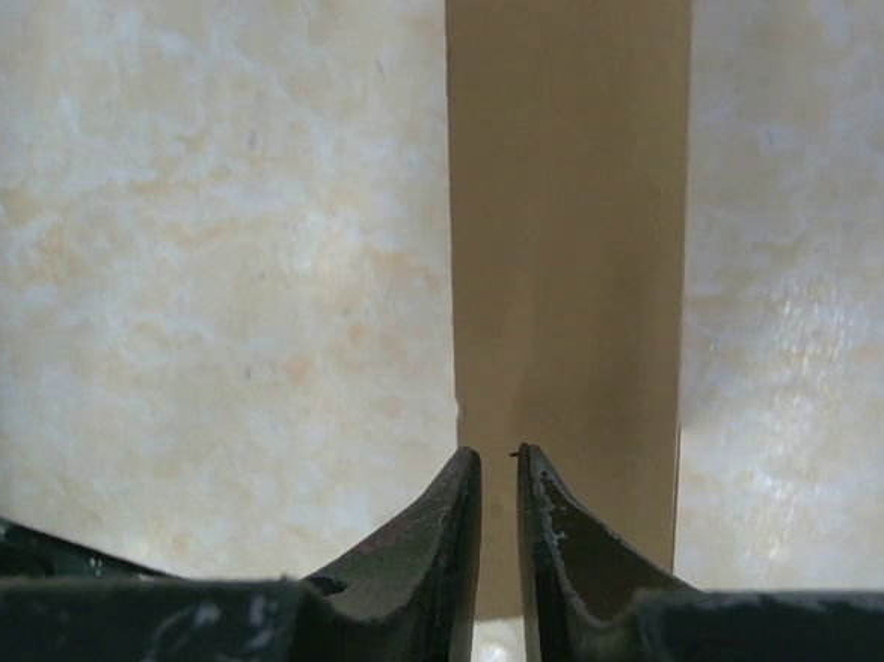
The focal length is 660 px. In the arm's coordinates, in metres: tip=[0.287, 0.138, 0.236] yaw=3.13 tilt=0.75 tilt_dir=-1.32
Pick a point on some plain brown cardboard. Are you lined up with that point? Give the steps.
Plain brown cardboard: pixel (566, 67)
Spot straight below the gripper: (600, 345)
Gap right in the picture ≈ 0.014 m, ignoring height (the point only appears left of the landing spot because of the viewpoint)
Gap up in the picture ≈ 0.084 m
Picture right, in the arm's axes = (cos(yaw), sin(yaw)) = (cos(3.13), sin(3.13)) = (-1.000, 0.012)
Picture up, in the arm's axes = (-sin(yaw), cos(yaw)) = (-0.012, -1.000)
Move = gap right × picture right + gap up × picture up = 0.014 × (-1.000, 0.012) + 0.084 × (-0.012, -1.000) = (-0.015, -0.084) m
Goal = tip + move = (0.287, 0.138) + (-0.015, -0.084) = (0.272, 0.054) m
Length of the move = √((-0.015)² + (-0.084)²) = 0.085 m
Lined up (within 0.02 m)? 0.085 ≥ 0.02, so no
